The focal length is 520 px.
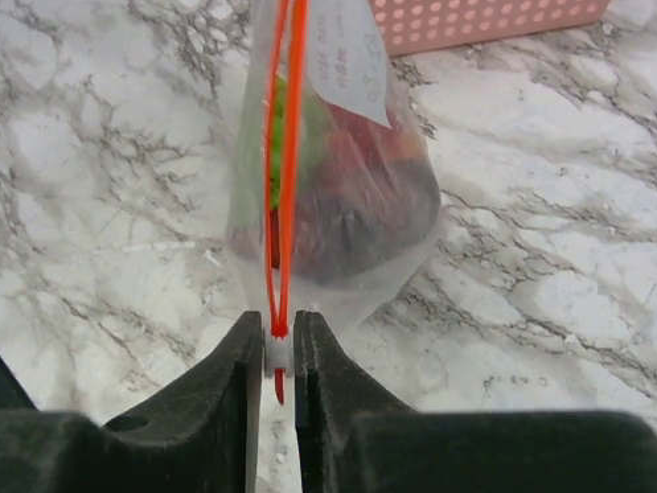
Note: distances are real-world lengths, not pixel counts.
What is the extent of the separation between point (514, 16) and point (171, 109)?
31.0 centimetres

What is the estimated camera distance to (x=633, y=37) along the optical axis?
45.8 centimetres

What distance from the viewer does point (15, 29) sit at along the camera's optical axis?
0.541 m

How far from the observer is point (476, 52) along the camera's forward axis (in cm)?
46.8

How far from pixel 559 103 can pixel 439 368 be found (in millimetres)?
244

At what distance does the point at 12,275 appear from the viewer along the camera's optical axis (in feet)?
1.406

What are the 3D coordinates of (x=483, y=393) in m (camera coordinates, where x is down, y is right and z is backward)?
(0.101, 0.106, -0.359)

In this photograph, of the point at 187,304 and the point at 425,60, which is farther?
the point at 425,60

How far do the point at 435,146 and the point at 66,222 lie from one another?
32.3 cm

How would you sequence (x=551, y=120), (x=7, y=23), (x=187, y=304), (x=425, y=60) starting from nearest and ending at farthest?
1. (x=187, y=304)
2. (x=551, y=120)
3. (x=425, y=60)
4. (x=7, y=23)

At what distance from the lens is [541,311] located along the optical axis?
0.377 metres

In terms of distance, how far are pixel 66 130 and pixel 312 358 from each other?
1.541 feet

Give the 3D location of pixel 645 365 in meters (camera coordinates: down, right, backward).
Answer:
(0.080, 0.214, -0.356)

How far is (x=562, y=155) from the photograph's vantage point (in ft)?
1.383

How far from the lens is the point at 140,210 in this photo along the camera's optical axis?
44.0 centimetres

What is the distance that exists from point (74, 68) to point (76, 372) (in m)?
0.307

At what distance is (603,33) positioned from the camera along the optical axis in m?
0.462

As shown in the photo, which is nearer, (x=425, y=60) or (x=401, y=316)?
(x=401, y=316)

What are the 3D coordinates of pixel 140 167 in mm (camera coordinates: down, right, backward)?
(-71, -168, -457)

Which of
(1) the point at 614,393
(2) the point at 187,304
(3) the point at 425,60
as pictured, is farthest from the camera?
(3) the point at 425,60

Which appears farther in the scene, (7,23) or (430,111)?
(7,23)

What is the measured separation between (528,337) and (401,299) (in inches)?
3.62

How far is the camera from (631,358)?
1.177ft
